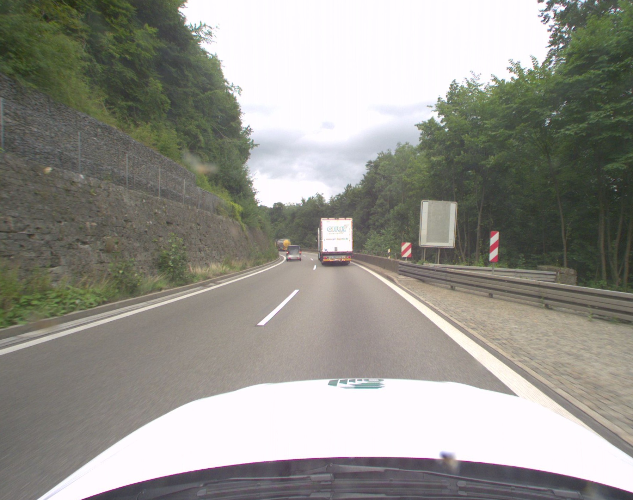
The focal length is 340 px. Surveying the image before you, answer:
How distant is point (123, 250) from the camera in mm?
12337

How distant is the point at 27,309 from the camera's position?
313 inches

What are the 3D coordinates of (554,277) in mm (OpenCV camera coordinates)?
(10866, 1219, 14503)

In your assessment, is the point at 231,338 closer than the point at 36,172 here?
Yes

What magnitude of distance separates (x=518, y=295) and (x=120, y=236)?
13.2m

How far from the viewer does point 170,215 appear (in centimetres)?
1669

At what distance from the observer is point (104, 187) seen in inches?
489

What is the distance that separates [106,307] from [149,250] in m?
4.97

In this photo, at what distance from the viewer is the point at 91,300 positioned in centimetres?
916

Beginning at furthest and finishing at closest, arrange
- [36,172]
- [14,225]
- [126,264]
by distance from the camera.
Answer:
[126,264] → [36,172] → [14,225]

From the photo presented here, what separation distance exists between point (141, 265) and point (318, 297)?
6922 millimetres

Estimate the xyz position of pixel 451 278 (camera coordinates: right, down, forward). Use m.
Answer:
(5.21, 1.10, 12.63)

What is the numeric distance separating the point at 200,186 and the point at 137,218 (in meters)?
12.7

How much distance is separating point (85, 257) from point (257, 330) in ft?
22.4

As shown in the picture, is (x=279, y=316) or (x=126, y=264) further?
(x=126, y=264)

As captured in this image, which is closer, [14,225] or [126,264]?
[14,225]

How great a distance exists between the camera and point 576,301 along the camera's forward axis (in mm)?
8126

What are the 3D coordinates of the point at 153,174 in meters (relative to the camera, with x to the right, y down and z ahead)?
(-7.92, -3.65, 17.80)

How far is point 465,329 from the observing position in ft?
19.9

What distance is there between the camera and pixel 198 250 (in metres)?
18.9

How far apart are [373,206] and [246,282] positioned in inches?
2023

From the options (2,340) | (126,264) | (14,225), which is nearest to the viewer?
(2,340)

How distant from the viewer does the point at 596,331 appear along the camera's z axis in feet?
20.7
